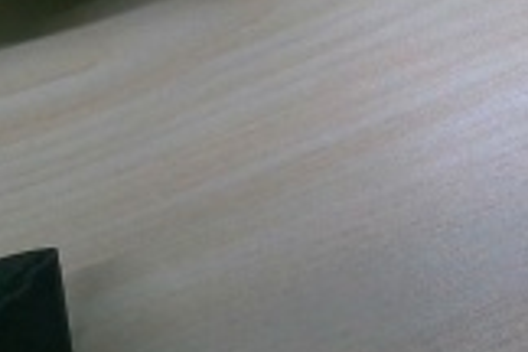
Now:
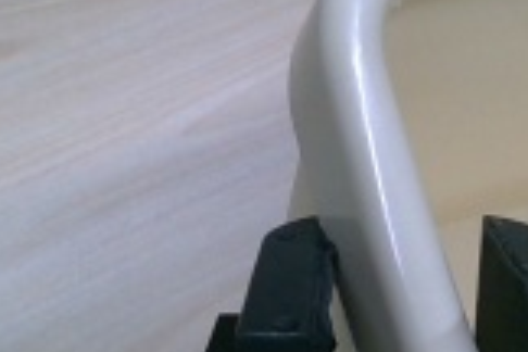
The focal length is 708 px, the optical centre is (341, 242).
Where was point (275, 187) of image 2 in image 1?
out of view
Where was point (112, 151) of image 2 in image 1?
out of view
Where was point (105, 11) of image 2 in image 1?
out of view
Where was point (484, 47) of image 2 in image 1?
out of view
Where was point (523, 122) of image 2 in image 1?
out of view
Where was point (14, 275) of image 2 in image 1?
out of view
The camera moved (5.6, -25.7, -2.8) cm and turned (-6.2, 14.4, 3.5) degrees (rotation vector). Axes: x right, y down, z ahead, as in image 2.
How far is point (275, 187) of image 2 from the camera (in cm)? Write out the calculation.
Match in image 1: out of view, so can't triangulate
Depth by eye ≈ 24.6 cm
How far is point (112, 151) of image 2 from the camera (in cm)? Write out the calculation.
Match in image 1: out of view, so can't triangulate
Depth by eye ≈ 23.8 cm
